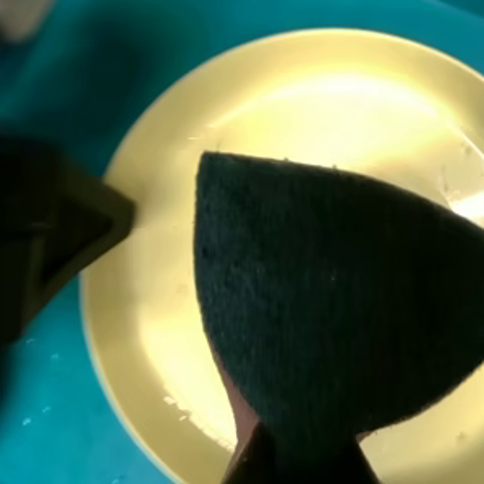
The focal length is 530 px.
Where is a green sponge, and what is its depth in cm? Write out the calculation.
Location: (363, 293)
Endpoints: (292, 164), (433, 402)
Size in pixels = √((433 - 292)² + (402 - 164)²) = 277 px
Physical size ≈ 4.4 cm
Distance = focal length · physical size / size in pixels = 530 · 4.4 / 277 = 8.4 cm
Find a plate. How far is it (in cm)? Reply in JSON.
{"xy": [348, 99], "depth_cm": 20.1}
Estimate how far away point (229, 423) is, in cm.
21.7
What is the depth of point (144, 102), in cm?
22.0
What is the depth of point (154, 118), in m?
0.200
